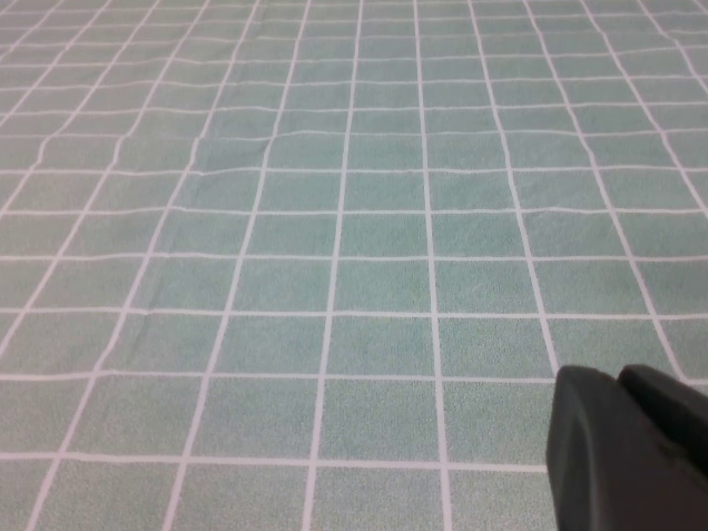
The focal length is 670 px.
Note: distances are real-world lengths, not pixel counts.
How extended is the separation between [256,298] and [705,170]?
0.248 metres

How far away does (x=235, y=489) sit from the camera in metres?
0.234

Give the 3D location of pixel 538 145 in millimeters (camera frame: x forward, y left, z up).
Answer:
(390, -106, 69)

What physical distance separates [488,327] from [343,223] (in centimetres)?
9.8

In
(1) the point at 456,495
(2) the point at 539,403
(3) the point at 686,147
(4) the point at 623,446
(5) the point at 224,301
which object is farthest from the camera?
(3) the point at 686,147

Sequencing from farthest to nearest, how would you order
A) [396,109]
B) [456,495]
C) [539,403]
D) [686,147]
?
[396,109], [686,147], [539,403], [456,495]

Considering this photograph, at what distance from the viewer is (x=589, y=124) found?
1.327ft

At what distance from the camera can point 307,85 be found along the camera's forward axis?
459 mm

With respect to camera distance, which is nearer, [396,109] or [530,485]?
[530,485]

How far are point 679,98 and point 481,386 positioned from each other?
0.878ft

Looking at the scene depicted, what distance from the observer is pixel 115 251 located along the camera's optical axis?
1.097ft

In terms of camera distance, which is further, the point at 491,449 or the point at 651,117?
the point at 651,117

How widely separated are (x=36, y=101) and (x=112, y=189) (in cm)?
13.5

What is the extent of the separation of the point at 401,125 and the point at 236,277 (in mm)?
159

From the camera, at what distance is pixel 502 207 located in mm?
347

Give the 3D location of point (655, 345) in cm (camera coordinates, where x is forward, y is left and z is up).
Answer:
(27.4, -12.1, -3.2)

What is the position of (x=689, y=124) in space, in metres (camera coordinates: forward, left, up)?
(0.400, -0.196, 0.083)

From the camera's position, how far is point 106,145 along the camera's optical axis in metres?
0.412

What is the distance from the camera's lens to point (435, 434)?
247mm

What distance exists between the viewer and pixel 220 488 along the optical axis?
23.4cm

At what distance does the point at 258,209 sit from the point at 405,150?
96 millimetres

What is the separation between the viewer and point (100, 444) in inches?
9.83

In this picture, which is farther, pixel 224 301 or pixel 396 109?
pixel 396 109
